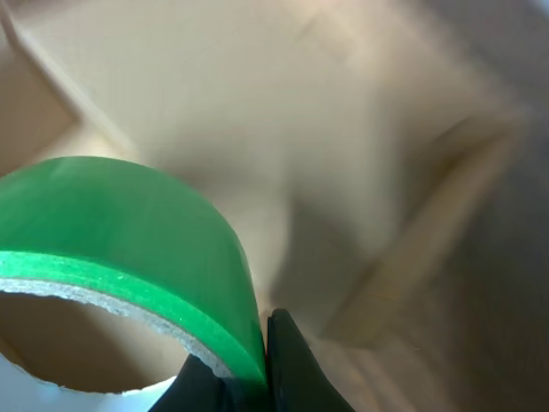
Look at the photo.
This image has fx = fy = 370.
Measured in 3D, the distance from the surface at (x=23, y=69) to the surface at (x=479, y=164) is 0.331 m.
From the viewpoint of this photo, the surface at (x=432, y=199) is 0.276 m away.
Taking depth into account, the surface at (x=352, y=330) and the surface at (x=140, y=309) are 0.219 m apart.
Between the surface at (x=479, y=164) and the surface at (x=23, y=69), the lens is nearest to the surface at (x=23, y=69).
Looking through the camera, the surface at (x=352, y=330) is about 0.254 m away.
